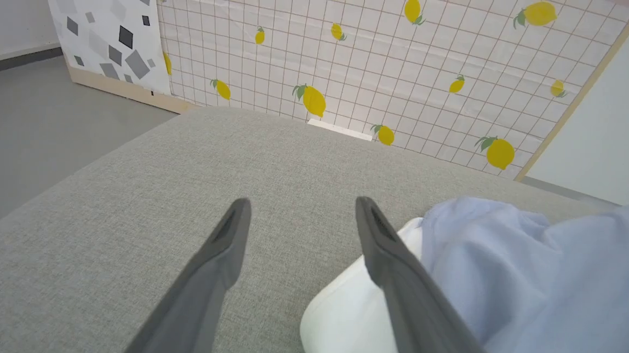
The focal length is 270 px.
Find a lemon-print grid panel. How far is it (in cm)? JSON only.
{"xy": [409, 65], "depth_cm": 74.7}
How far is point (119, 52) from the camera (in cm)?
103.5
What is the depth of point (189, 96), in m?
1.048
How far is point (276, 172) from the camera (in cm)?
28.9
